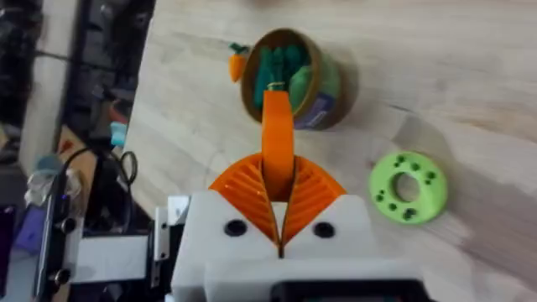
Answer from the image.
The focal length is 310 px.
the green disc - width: 8.8cm
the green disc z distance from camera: 36.7cm
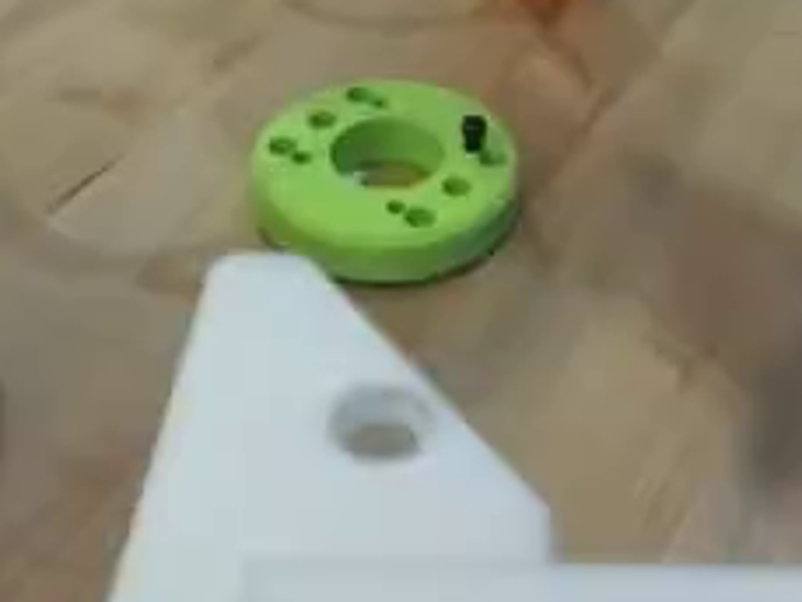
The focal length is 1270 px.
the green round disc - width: 8.4cm
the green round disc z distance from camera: 44.2cm
